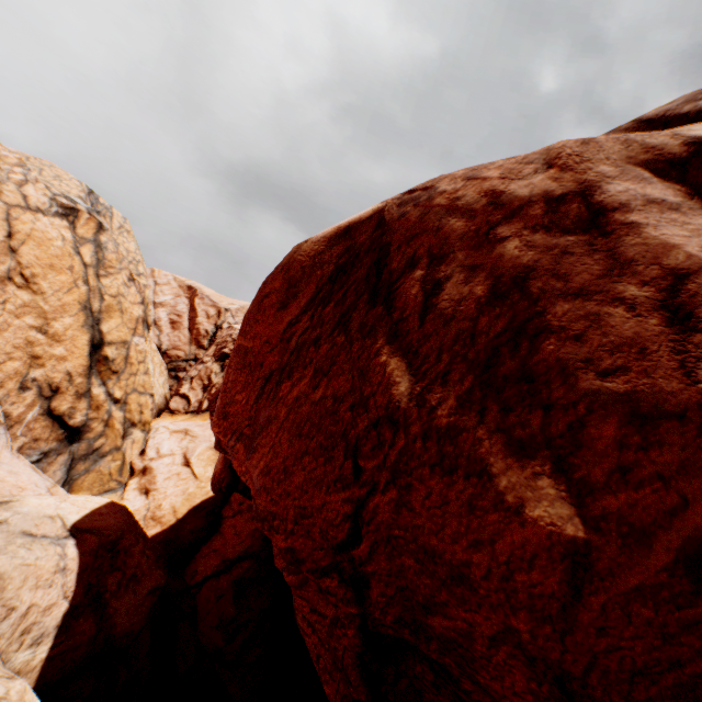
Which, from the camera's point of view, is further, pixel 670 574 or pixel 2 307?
pixel 2 307

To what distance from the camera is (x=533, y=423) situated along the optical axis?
12.7 feet

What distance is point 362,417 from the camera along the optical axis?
5137mm

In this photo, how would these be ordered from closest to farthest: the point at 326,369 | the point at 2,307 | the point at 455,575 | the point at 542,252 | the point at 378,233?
1. the point at 455,575
2. the point at 542,252
3. the point at 326,369
4. the point at 378,233
5. the point at 2,307

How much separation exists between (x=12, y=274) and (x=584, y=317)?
2254 cm

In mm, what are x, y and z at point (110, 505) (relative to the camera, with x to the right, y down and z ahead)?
(-6227, 3986, 9078)

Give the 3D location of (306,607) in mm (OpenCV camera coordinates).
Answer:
(-891, 5136, 7039)

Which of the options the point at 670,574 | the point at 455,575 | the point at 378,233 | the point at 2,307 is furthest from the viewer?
the point at 2,307

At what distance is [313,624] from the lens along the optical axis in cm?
695

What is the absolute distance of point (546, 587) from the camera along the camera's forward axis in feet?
11.3

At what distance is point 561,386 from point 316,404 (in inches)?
138

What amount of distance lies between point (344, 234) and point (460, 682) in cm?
719

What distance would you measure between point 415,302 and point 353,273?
1664mm

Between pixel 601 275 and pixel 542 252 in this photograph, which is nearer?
pixel 601 275

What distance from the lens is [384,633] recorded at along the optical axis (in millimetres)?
5484

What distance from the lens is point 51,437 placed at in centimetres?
1875

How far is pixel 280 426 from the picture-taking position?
6.34 metres

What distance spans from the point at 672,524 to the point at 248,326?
695 centimetres

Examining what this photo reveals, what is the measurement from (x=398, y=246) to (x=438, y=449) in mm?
3303

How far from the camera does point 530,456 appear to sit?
373 centimetres

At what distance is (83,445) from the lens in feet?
68.1

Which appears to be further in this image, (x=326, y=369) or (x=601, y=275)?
(x=326, y=369)

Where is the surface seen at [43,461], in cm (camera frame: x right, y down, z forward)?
(-1619, 580, 1847)
